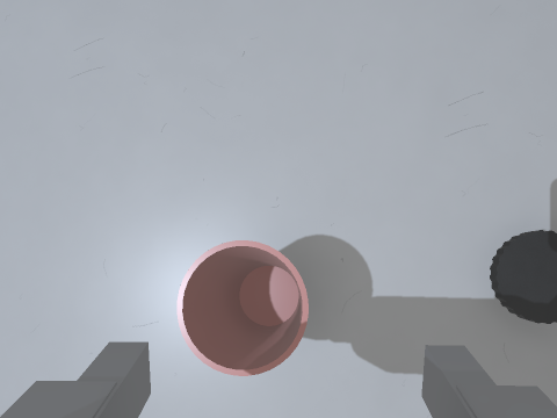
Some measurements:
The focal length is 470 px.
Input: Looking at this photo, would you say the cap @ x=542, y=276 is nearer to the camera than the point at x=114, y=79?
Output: yep
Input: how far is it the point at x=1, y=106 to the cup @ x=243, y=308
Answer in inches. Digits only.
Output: 9.9
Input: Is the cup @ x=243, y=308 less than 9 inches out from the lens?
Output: nope
